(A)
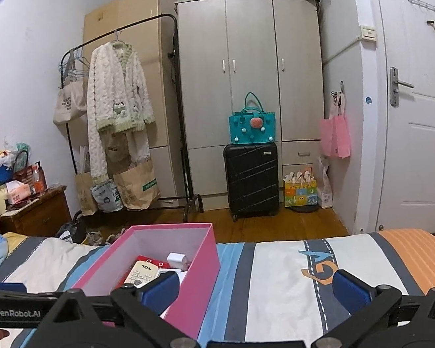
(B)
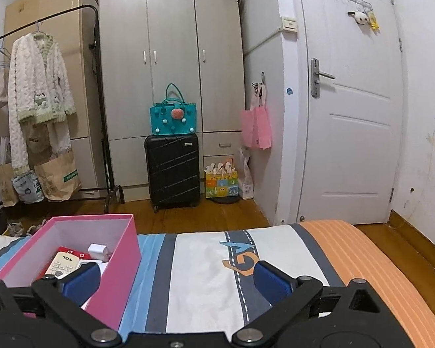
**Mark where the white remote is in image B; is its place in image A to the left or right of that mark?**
Right.

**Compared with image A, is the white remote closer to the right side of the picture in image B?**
No.

